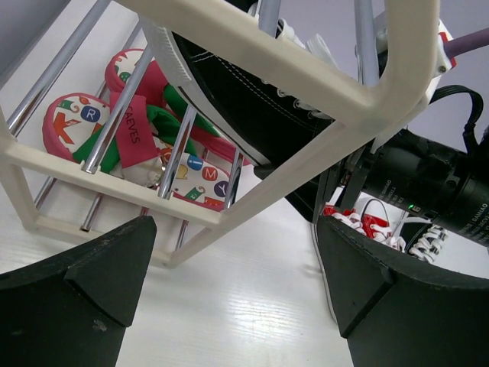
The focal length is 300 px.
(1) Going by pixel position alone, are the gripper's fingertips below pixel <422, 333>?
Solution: no
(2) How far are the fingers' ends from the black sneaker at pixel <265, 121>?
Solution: 11.2 cm
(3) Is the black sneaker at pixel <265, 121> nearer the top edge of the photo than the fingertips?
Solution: yes
